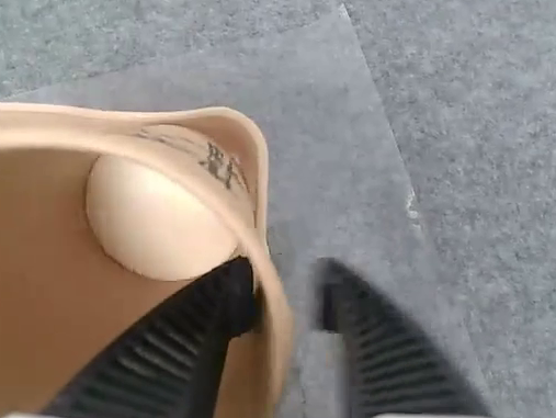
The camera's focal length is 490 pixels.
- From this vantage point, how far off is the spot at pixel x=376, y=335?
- Looks like 10.4 cm.
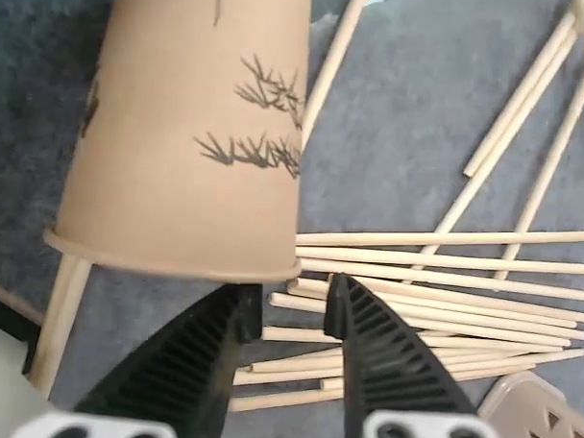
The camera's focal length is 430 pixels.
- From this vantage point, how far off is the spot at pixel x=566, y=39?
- Looks like 21.2 cm.
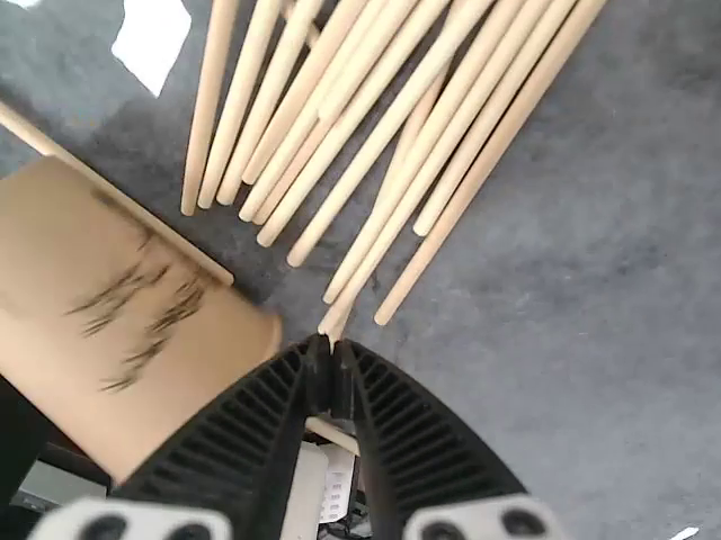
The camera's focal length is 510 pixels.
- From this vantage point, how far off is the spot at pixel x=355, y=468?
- Looks like 26.7 cm.
